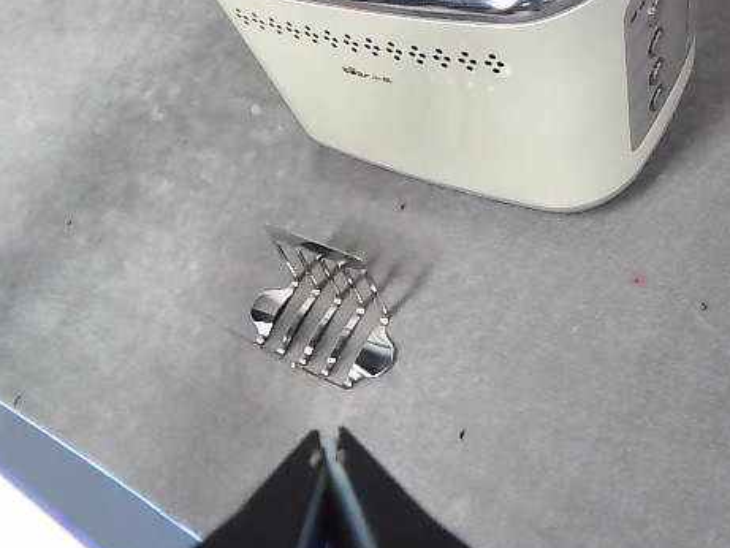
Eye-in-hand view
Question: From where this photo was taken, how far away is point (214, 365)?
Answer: 19.3 inches

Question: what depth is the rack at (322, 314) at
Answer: 18.8 inches

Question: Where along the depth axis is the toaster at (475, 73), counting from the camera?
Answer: 13.6 inches

